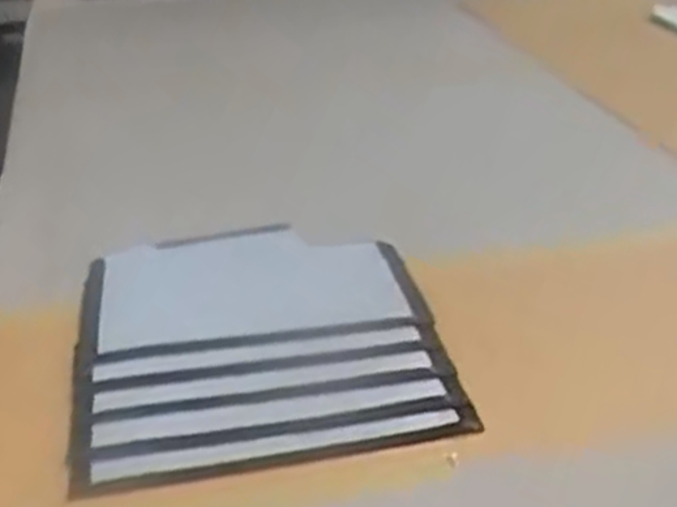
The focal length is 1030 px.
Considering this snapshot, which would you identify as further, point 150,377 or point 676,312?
point 676,312

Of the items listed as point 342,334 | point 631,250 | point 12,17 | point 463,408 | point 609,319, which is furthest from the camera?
point 12,17

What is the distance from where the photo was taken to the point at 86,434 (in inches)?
17.24

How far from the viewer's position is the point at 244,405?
44.9cm

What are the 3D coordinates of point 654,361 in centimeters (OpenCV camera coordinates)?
(24.6, 8.4, 80.1)

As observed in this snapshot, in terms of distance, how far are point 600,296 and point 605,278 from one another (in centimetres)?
3.3

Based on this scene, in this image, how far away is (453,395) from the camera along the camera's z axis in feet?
1.492

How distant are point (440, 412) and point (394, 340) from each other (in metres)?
0.063

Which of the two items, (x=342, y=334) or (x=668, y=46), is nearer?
(x=342, y=334)

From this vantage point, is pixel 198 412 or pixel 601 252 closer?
pixel 198 412

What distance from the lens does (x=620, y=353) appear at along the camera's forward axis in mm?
817

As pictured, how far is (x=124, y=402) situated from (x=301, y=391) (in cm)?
7.9

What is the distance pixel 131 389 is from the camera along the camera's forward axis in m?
0.464

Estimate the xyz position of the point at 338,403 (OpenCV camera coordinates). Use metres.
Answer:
(0.000, 0.066, 0.454)

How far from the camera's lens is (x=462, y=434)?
1.410ft

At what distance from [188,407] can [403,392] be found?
9.6cm

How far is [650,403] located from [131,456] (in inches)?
21.41

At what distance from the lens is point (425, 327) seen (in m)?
0.502

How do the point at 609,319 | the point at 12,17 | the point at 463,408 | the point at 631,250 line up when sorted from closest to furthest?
the point at 463,408 < the point at 631,250 < the point at 609,319 < the point at 12,17

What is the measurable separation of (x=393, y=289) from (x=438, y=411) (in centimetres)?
13.1

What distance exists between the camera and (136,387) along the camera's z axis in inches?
18.26

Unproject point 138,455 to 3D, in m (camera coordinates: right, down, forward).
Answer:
(-0.083, 0.084, 0.429)

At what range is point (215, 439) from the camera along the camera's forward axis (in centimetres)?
43.1
